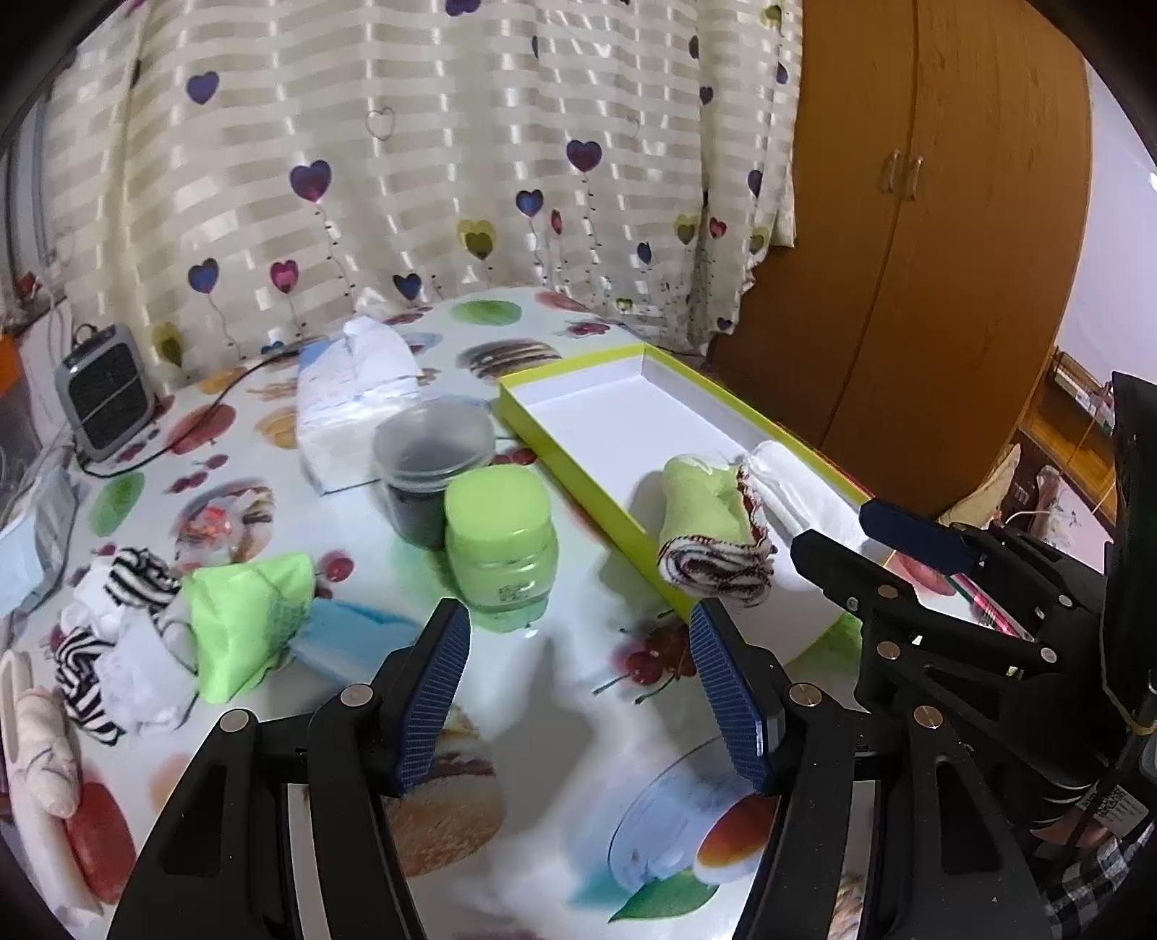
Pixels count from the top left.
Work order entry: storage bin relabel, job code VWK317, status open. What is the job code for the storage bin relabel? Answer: The job code for the storage bin relabel is VWK317.
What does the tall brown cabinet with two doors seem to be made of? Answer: Wood
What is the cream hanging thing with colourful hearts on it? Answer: A curtain
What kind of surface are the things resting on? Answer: They are on a table with a glossy white cover printed with food pictures.
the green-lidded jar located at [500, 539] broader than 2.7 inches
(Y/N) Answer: N
